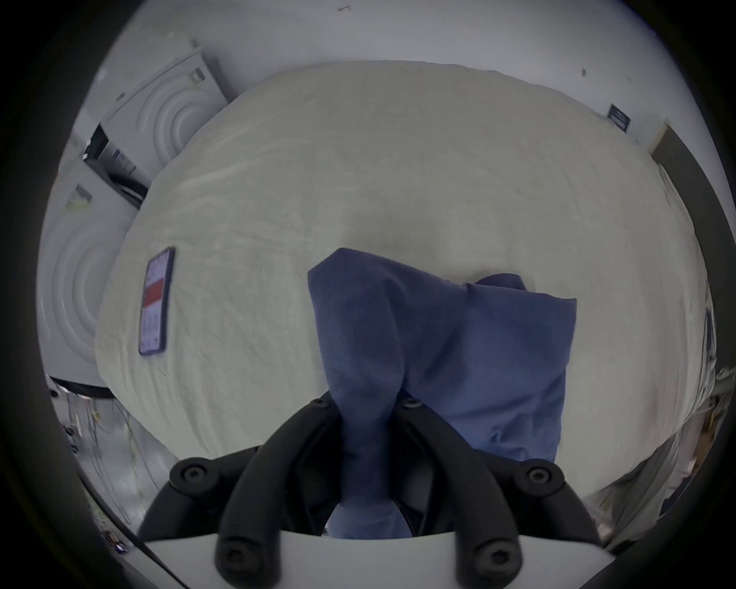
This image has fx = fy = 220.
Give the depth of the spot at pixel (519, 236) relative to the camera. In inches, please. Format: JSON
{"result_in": 8}

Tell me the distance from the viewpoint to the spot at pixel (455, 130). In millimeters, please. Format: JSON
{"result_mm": 258}

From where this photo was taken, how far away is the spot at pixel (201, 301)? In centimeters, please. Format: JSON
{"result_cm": 22}

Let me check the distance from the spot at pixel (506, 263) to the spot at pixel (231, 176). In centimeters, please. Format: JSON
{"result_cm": 41}

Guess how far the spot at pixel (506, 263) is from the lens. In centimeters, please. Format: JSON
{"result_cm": 19}

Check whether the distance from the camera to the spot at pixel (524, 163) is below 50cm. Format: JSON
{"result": true}

